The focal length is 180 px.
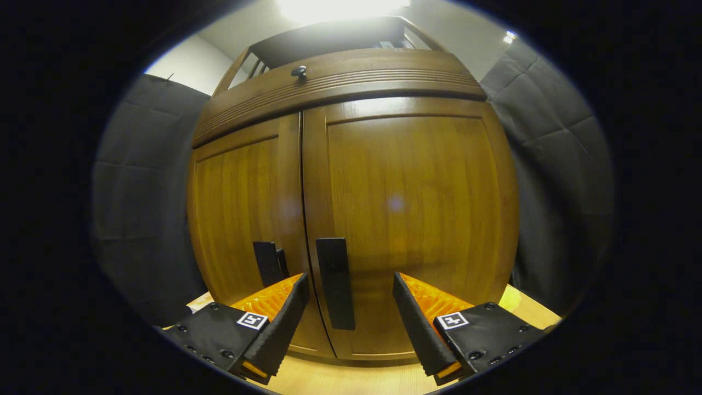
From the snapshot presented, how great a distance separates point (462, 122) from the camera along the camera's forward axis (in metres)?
0.169

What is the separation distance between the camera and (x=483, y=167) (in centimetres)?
16.6

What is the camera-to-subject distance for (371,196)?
188 mm

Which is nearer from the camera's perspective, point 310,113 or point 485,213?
point 485,213

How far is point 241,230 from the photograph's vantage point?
0.216 metres

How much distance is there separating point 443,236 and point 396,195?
0.247ft

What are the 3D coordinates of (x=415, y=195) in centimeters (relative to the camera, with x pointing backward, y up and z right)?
(-18.1, 0.7, 6.7)

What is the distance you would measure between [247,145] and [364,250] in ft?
0.754

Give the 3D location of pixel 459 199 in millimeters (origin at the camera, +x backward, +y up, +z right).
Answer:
(-173, 3, 120)

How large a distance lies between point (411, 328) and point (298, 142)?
237 millimetres

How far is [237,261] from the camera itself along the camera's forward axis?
220 mm

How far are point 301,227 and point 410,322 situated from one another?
0.161 m

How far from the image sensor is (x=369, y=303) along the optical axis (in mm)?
188

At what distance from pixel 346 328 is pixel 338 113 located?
316 millimetres

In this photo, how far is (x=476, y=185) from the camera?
0.169 m

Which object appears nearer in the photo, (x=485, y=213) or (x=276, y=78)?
(x=485, y=213)

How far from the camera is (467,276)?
0.554ft

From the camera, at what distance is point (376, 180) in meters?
0.187

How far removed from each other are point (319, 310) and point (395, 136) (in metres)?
0.269

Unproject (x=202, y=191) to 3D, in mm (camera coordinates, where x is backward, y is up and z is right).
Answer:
(-232, 21, -270)
